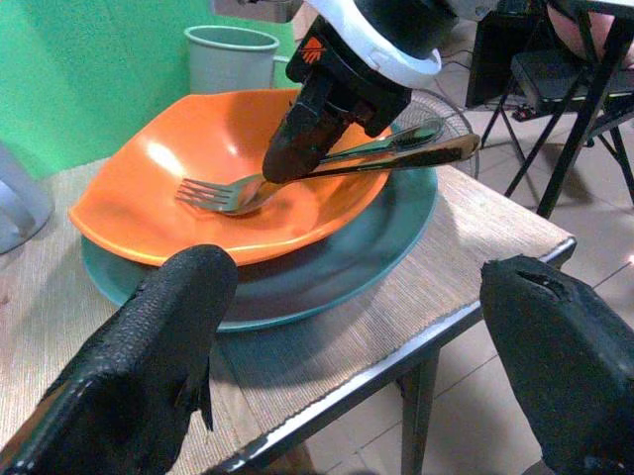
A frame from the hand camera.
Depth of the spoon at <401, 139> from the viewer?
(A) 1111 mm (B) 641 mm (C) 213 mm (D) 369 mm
(C)
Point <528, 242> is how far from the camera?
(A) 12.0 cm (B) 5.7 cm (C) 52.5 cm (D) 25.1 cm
(D)
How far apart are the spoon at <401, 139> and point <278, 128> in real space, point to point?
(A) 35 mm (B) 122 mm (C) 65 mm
(C)
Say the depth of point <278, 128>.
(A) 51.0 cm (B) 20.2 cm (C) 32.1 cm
(B)
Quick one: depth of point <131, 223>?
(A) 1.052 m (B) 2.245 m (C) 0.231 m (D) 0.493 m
(C)
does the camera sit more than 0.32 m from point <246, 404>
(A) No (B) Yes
(A)
